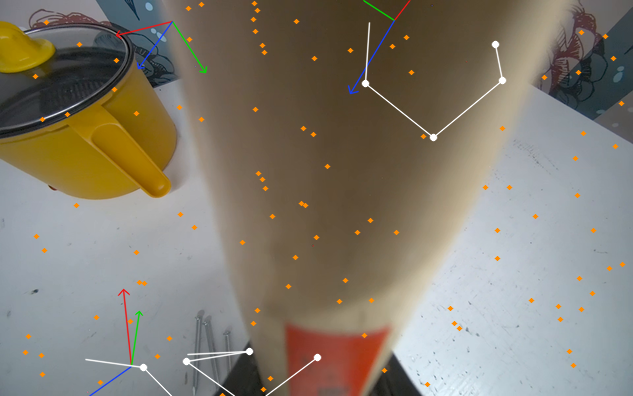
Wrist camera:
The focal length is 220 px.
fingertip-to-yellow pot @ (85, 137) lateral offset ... 19.8 cm left
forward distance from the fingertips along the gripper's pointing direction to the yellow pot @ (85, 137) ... 12.9 cm
